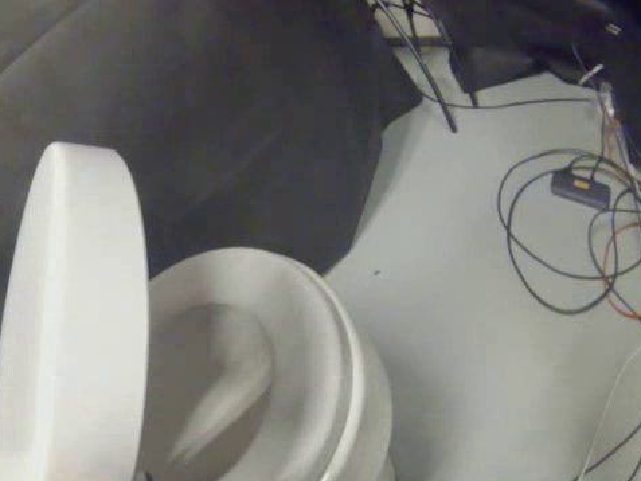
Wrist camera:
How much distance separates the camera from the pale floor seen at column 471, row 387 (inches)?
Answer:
Approximately 21.4 in.
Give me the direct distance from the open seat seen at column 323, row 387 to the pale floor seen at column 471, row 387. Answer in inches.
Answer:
Approximately 14.1 in.
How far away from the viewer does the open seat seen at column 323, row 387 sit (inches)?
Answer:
Approximately 10.7 in.
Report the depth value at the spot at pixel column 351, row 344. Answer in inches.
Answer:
Approximately 11.4 in.
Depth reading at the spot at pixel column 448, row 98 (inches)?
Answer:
Approximately 39.6 in.
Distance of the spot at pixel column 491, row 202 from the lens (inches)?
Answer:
Approximately 29.5 in.
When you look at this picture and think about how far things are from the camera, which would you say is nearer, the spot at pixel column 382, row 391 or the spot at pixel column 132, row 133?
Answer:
The spot at pixel column 382, row 391.
